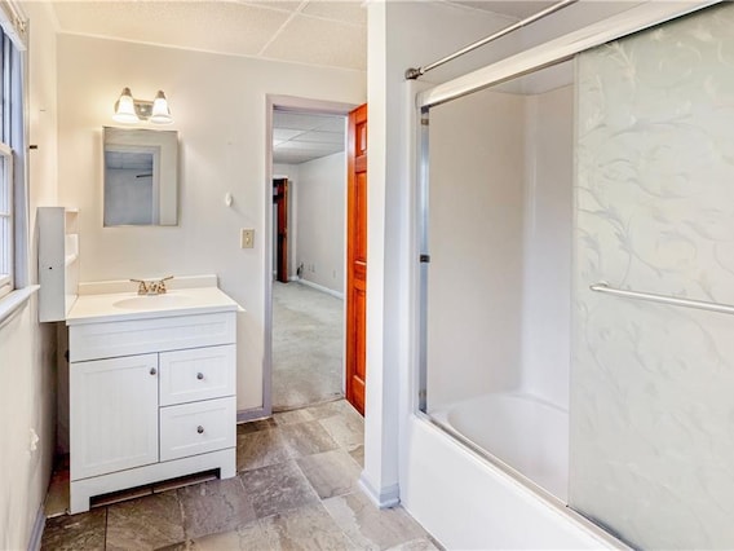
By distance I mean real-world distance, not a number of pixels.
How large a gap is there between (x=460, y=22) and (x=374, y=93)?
52 centimetres

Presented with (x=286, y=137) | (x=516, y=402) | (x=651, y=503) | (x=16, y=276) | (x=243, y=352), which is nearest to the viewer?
(x=651, y=503)

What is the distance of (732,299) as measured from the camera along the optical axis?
120 centimetres

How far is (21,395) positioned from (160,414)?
0.64 m

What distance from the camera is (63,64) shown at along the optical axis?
7.84 feet

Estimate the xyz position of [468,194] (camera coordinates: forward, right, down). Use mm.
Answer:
(2274, 469, -374)

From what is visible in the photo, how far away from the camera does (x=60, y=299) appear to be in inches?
74.5

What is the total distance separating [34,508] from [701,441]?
2.18 metres

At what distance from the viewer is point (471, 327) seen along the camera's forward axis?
234cm

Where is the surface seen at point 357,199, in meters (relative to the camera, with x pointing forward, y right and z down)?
(3.07, -0.06, -0.48)

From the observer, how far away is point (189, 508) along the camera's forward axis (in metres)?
2.05

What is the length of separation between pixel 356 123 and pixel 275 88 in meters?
0.53

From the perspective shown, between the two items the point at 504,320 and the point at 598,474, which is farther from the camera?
the point at 504,320

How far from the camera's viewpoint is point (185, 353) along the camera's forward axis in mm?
2191

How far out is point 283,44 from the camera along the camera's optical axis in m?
2.60

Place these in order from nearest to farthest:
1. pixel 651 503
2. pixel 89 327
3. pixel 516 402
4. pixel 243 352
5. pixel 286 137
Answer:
pixel 651 503 < pixel 89 327 < pixel 516 402 < pixel 243 352 < pixel 286 137

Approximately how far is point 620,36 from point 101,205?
241 centimetres

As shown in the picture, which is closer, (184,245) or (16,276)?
(16,276)

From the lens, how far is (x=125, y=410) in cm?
208

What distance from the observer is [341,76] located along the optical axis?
3.03 m

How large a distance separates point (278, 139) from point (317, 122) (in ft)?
4.05

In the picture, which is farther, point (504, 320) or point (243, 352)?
point (243, 352)

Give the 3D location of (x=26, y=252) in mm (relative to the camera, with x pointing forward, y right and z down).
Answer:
(1649, -1183, -78)
